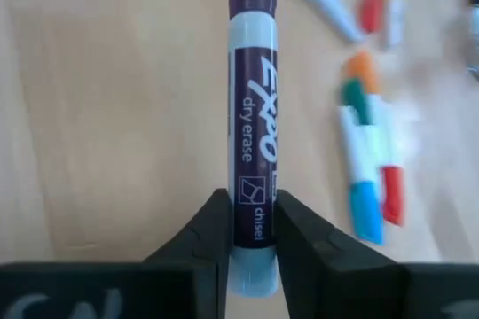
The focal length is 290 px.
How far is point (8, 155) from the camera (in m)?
0.098
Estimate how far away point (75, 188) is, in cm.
10.5
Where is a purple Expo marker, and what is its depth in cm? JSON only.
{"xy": [252, 133], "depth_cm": 9.4}
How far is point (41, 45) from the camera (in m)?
0.111
